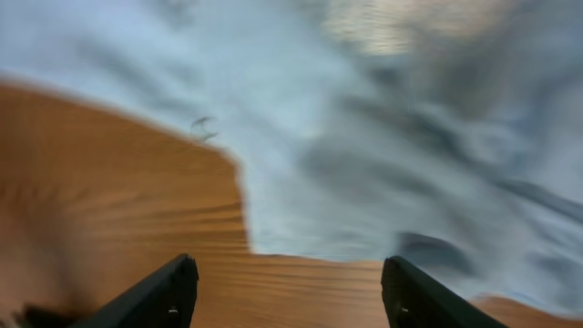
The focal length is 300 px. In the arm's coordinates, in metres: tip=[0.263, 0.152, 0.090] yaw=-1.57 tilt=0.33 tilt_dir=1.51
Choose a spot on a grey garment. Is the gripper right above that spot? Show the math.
Grey garment: at (359, 191)
Where the gripper would land: (341, 158)
Offset right in the image ≈ 0.013 m
Offset up in the image ≈ -0.022 m
Image right, in the arm's axes = (cos(yaw), sin(yaw)) = (cos(-1.57), sin(-1.57)) = (0.001, -1.000)
Image up, in the arm's axes = (-sin(yaw), cos(yaw)) = (1.000, 0.001)
Move = offset right * image right + offset up * image up = 0.013 * (0.001, -1.000) + (-0.022) * (1.000, 0.001) = (-0.022, -0.013) m
Target = tip + move = (0.263, 0.152) + (-0.022, -0.013) = (0.241, 0.139) m
Length of the move = sqrt((-0.022)^2 + (-0.013)^2) = 0.026 m
Lined up (within 0.02 m)? 0.026 >= 0.02, so no
